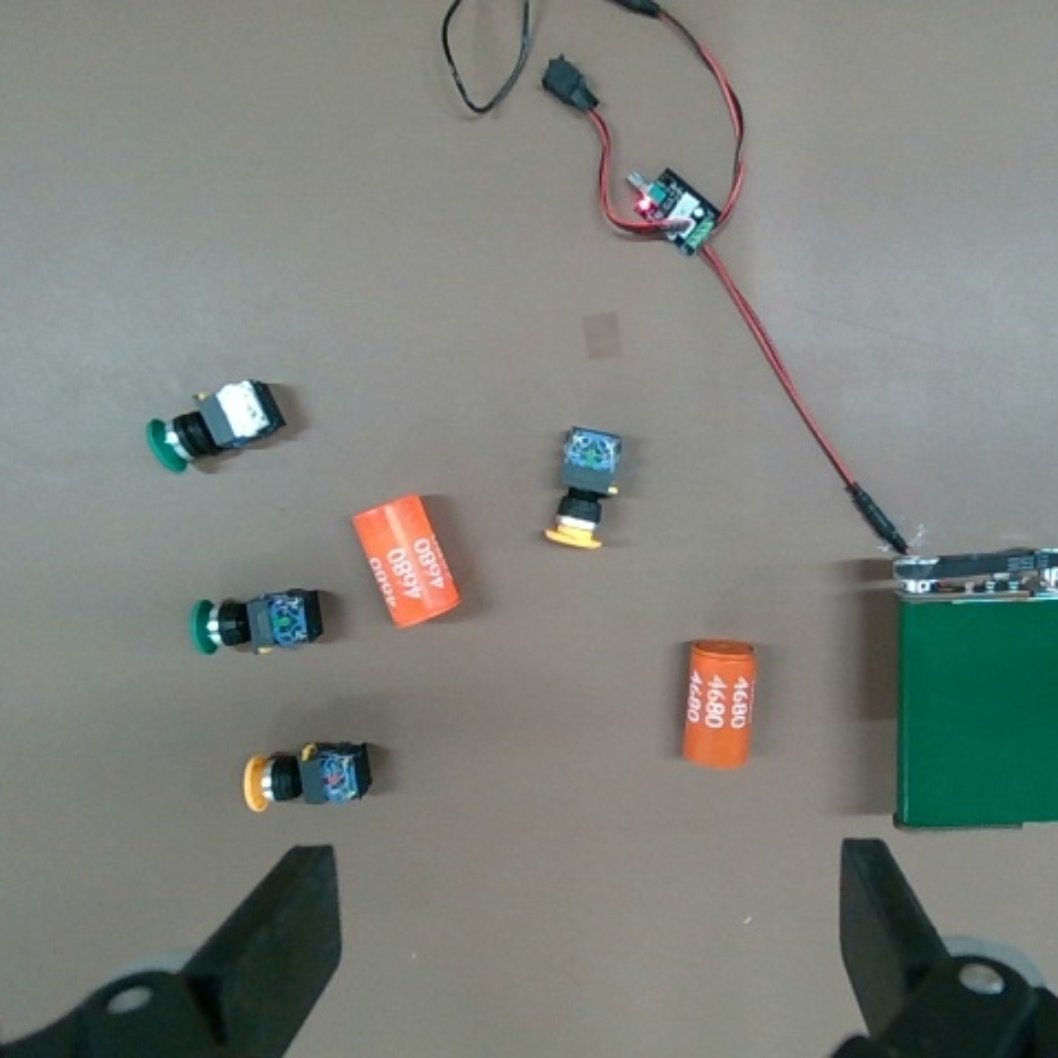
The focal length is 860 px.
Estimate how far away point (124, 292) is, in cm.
57.5
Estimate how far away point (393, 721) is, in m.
0.616
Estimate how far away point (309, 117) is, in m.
0.562
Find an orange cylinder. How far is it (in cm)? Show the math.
Position in the image: (721, 662)
Endpoints: (715, 765), (725, 640)
Apparent size = sqrt((725 - 715)**2 + (765 - 640)**2) = 125 px
Physical size ~ 8.4 cm
Distance = focal length * physical size / apparent size = 860 * 8.4 / 125 = 57.8 cm
